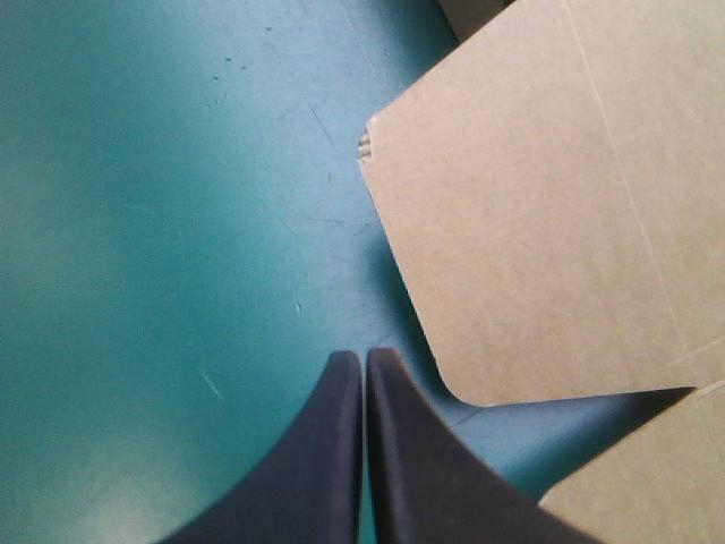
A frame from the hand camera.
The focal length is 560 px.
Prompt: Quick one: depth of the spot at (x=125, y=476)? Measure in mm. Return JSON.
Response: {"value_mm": 252}

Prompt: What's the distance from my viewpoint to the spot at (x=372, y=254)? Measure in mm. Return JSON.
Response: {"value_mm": 281}

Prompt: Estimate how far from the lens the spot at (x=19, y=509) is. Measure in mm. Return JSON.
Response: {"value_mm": 248}

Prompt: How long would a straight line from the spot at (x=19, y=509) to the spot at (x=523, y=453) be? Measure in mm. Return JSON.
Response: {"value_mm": 224}

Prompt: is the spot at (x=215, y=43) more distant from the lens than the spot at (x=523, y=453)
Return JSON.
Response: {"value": true}

